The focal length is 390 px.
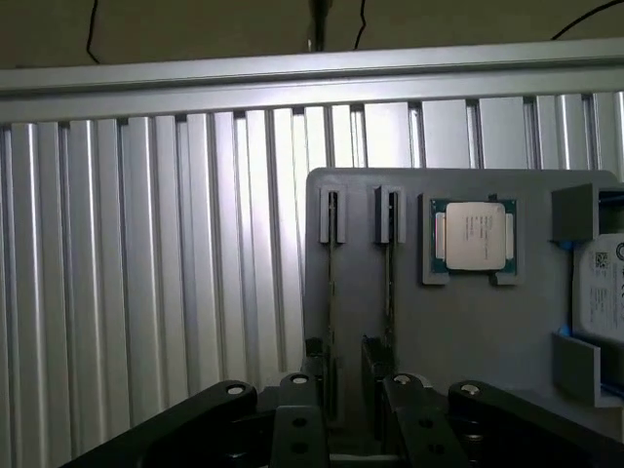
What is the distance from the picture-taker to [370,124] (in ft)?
0.854

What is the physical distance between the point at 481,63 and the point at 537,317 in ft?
0.573

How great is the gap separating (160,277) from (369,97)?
0.614 ft

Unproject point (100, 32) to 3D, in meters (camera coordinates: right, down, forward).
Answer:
(-0.618, -0.604, 1.114)

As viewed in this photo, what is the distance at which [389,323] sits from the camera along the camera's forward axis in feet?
0.788

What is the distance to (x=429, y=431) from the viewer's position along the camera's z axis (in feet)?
0.262

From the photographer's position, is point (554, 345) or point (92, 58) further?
point (92, 58)

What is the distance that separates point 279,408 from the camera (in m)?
0.092

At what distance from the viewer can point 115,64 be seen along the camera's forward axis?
26.2 cm

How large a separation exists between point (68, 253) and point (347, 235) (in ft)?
0.622

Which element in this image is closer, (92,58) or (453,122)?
(453,122)

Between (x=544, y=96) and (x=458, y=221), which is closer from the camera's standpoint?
(x=458, y=221)

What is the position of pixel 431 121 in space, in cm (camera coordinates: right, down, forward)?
(8.2, -8.0, 26.0)

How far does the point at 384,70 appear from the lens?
0.858 ft

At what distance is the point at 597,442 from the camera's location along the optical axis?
77 millimetres

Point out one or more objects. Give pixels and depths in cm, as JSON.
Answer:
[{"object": "ribbed aluminium table", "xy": [147, 273], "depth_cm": 25.8}, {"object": "hard drive", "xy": [601, 289], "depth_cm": 22.0}, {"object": "ram", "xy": [331, 283], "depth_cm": 24.7}, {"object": "grey holder", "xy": [468, 331], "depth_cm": 24.9}, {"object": "processor", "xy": [474, 236], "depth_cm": 23.7}]

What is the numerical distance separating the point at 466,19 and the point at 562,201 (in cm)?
103.9

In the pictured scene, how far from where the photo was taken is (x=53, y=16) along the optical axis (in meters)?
1.121
